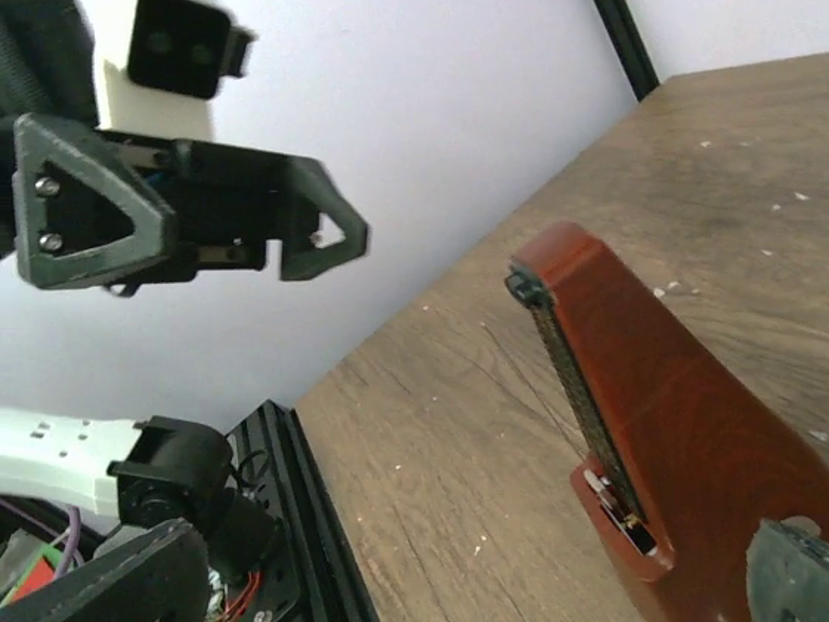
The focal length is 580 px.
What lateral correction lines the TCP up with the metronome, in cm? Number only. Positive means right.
8.2
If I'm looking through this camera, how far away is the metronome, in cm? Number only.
22.3
